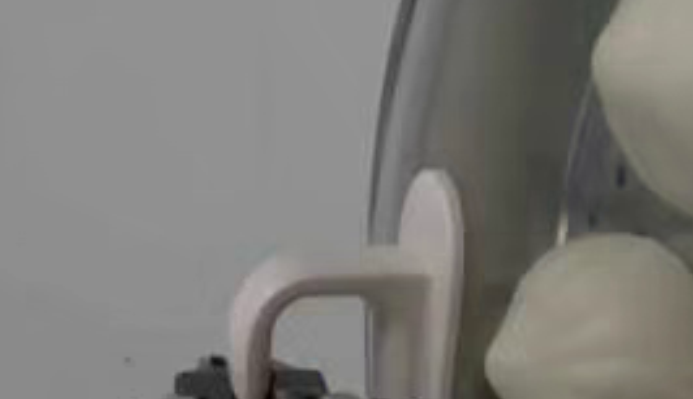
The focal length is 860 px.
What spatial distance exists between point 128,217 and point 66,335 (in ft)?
0.268

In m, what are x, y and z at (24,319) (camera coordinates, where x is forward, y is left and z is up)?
(0.493, 0.194, -0.072)

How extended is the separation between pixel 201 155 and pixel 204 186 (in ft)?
0.061

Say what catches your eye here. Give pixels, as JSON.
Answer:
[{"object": "handle", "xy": [431, 269]}]

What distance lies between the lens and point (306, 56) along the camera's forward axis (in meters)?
0.504

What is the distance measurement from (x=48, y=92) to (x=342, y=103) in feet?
0.567

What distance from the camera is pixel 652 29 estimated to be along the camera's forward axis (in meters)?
0.197

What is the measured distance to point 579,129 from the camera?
12.15 inches

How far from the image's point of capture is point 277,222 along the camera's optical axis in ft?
1.693

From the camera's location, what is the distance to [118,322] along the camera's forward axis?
1.661ft

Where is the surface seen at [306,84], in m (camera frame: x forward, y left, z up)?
(0.507, 0.026, 0.068)

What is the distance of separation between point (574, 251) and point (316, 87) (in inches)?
10.34

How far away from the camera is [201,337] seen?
0.516 metres

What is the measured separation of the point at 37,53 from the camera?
1.543 ft

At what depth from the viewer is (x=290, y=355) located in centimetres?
53.2
